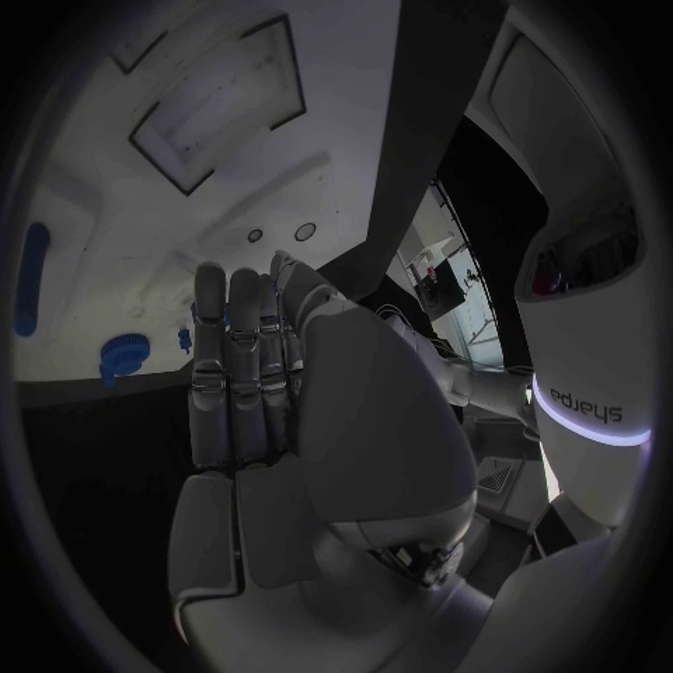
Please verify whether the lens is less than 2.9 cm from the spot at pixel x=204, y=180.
no
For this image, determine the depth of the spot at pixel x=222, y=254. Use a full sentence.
The spot at pixel x=222, y=254 is at a depth of 13.3 cm.
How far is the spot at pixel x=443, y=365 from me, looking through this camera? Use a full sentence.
From where the picture was taken, the spot at pixel x=443, y=365 is about 43.5 cm away.
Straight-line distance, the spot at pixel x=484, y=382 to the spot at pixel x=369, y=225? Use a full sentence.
The spot at pixel x=369, y=225 lies at a distance from the spot at pixel x=484, y=382 of about 44.0 cm.
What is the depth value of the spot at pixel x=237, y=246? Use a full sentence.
Measured from the camera, the spot at pixel x=237, y=246 is 13.5 cm away.
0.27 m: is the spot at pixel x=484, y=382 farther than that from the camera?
yes
